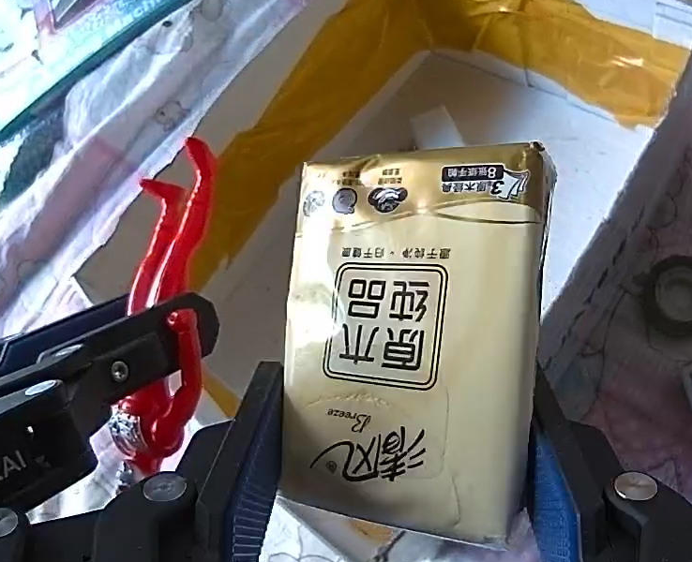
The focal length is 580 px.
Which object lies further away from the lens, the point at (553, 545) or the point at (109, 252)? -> The point at (109, 252), I'd say.
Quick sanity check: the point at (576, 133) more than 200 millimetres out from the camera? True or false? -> True.
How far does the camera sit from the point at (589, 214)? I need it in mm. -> 344 millimetres, roughly.
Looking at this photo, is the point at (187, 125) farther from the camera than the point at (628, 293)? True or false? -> True.
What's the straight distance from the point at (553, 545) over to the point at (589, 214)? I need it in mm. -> Somewhere around 302 millimetres.
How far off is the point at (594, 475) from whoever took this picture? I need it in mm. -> Maybe 82 millimetres.
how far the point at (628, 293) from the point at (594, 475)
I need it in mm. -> approx 267 millimetres
